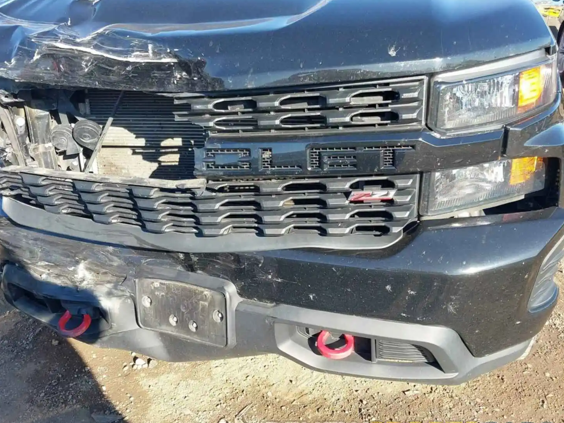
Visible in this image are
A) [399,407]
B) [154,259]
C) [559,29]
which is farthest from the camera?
[559,29]

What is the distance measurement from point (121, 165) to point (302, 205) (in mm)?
820

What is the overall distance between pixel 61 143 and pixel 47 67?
384mm

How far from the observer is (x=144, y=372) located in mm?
2504

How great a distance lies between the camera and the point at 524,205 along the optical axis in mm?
1697

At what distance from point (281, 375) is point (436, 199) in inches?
49.4

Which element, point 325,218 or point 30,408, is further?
point 30,408

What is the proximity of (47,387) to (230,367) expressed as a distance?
0.82 m

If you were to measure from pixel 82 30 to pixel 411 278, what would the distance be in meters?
1.26

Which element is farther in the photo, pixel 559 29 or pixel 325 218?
pixel 559 29

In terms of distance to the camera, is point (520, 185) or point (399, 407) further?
point (399, 407)

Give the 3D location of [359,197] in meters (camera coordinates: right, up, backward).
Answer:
(0.23, 0.04, -1.57)

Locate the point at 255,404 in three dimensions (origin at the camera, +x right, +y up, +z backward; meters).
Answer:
(-0.11, -0.81, -2.29)

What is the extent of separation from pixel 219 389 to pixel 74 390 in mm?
649

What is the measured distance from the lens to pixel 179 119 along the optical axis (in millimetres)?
1642

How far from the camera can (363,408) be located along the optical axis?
2246 mm

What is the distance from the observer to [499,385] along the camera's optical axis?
232cm

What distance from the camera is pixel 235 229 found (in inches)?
66.6

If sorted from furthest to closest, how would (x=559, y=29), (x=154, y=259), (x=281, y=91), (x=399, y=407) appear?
(x=559, y=29) > (x=399, y=407) > (x=154, y=259) > (x=281, y=91)

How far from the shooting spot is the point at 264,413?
7.37ft

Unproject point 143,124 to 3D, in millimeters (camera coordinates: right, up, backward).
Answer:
(-504, 316, -1921)

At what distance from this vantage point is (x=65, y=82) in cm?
167

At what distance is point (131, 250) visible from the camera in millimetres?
1820
